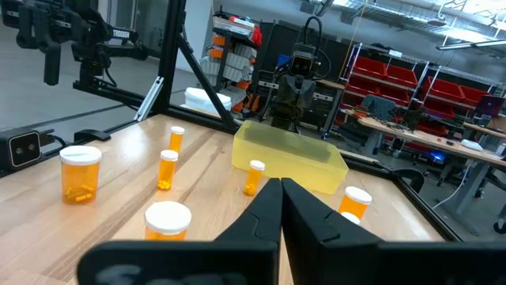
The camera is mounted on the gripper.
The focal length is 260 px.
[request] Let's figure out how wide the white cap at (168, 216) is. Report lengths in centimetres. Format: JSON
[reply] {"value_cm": 4.4}
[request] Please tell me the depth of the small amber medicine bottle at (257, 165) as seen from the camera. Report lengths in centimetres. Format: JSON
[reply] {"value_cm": 44.6}
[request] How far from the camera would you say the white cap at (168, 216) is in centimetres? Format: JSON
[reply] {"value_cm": 25.6}
